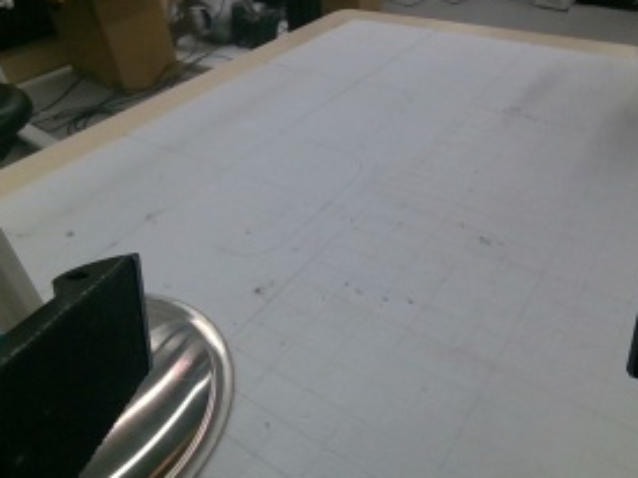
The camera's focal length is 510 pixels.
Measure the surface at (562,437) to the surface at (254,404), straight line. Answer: Roughly 140 mm
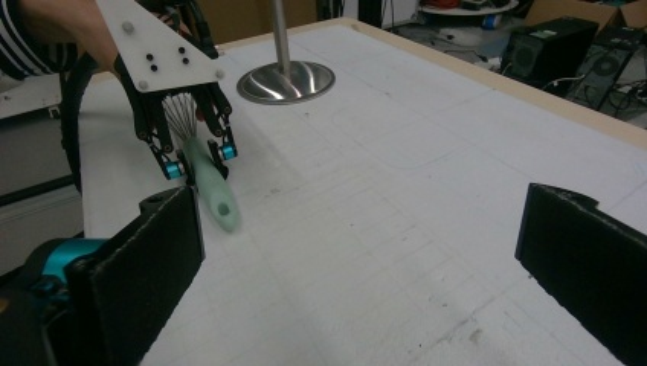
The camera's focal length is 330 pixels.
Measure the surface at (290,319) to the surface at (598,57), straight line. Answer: Roughly 1673 mm
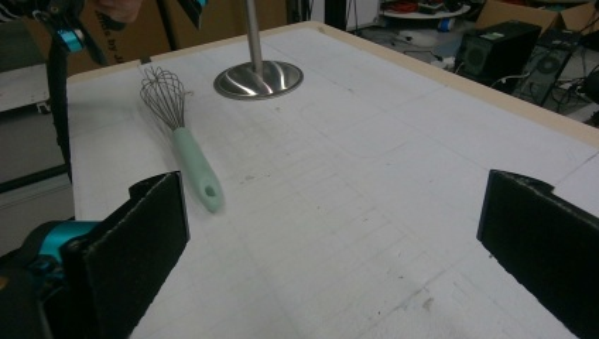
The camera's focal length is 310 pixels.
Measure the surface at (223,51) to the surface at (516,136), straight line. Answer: Roughly 524 mm
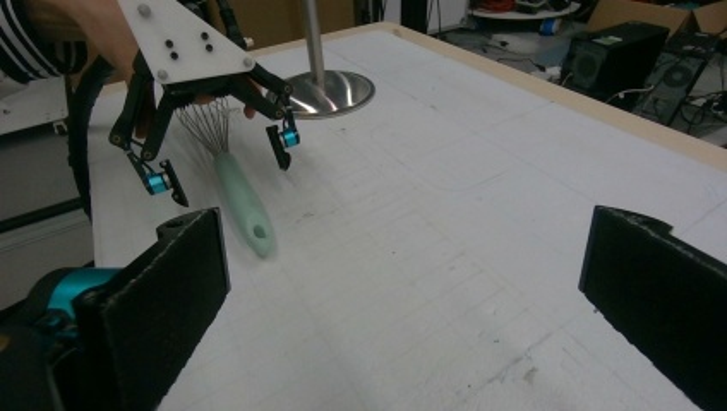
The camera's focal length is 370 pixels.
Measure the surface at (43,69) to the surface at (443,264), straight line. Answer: Roughly 359 mm
